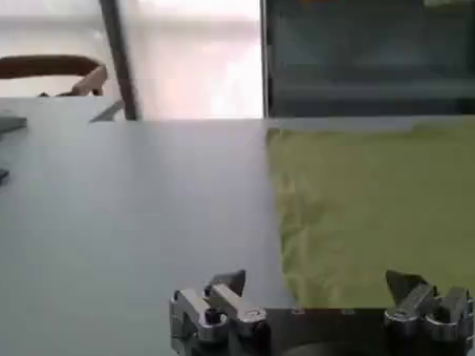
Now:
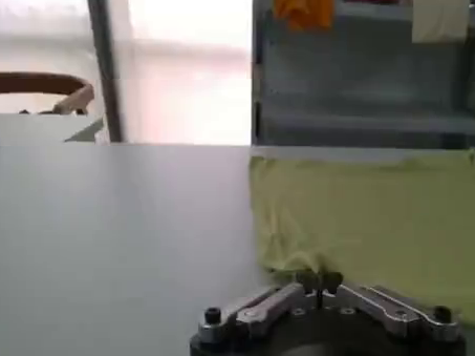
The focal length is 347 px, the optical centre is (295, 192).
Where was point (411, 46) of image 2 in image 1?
[422, 11]
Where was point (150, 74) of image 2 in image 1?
[161, 51]
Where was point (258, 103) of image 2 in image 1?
[269, 76]
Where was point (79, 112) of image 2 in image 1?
[95, 93]
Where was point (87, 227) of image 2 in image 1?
[123, 199]
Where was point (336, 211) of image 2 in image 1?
[350, 178]
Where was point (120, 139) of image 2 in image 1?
[135, 117]
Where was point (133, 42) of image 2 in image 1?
[142, 19]
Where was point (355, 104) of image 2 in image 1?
[367, 72]
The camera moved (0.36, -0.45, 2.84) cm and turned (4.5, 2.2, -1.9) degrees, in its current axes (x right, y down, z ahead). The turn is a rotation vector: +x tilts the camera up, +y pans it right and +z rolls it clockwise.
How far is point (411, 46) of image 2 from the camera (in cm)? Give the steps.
In image 1: (422, 11)
Lens distortion: small
Corrected for the turn = (422, 11) rotated by (-4.5, -2.2, 1.9) degrees = (408, 50)
Shift in y = 50 − 46 = 4 px, too small to triangulate
Estimated depth ≈ 149.0 cm
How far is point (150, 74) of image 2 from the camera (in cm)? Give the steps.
In image 1: (161, 51)
Lens distortion: small
Corrected for the turn = (161, 51) rotated by (-4.5, -2.2, 1.9) degrees = (154, 75)
Shift in x = 154 − 150 = 4 px, too small to triangulate
Estimated depth ≈ 162.7 cm
